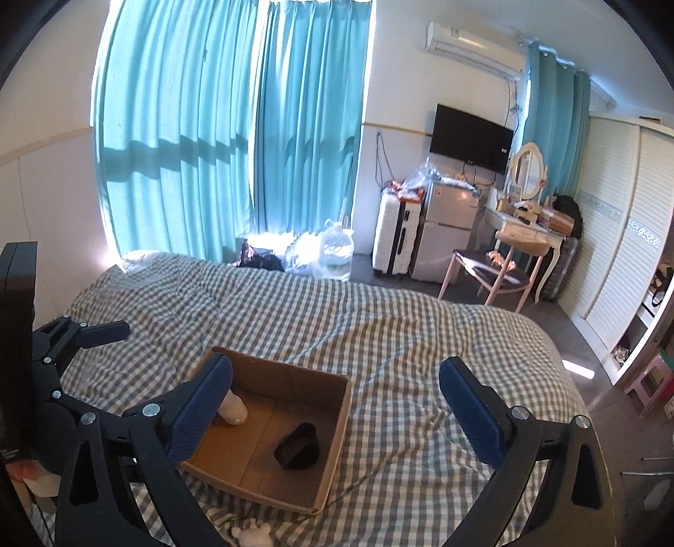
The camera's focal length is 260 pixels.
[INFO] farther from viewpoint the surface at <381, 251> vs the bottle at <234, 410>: surface at <381, 251>
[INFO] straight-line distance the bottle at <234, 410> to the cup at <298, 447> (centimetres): 11
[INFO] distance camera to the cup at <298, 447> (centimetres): 30
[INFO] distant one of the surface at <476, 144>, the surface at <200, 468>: surface at <476, 144>
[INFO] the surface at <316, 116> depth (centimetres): 187
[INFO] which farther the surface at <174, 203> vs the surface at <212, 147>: surface at <212, 147>
